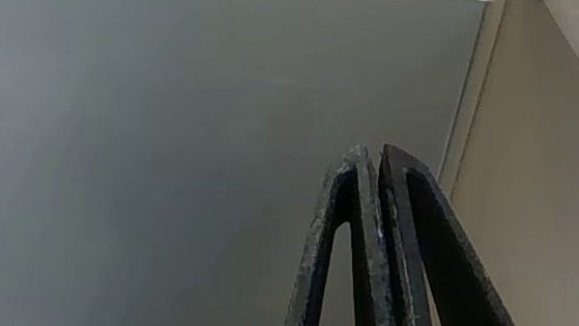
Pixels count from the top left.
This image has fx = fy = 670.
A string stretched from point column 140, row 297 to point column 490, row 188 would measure 51.2 cm.
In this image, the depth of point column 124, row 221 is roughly 88.1 cm.
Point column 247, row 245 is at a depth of 88.3 cm.
